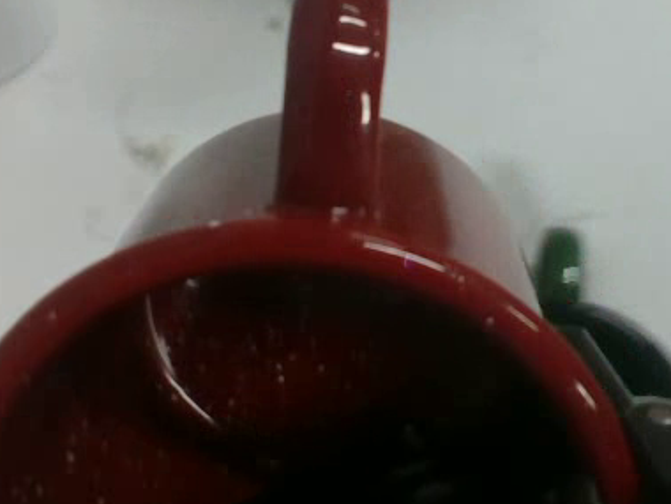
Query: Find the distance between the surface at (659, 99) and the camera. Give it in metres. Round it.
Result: 0.41 meters
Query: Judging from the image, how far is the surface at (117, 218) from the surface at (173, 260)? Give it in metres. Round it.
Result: 0.33 meters
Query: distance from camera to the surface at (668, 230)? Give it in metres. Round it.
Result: 0.41 meters
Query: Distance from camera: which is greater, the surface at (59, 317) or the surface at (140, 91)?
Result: The surface at (140, 91)
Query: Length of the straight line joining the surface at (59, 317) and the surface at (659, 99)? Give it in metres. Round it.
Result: 0.34 meters
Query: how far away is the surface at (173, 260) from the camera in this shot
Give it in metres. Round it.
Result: 0.12 meters
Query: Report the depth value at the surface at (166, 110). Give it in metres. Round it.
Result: 0.43 meters
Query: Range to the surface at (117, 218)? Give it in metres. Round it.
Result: 0.43 meters
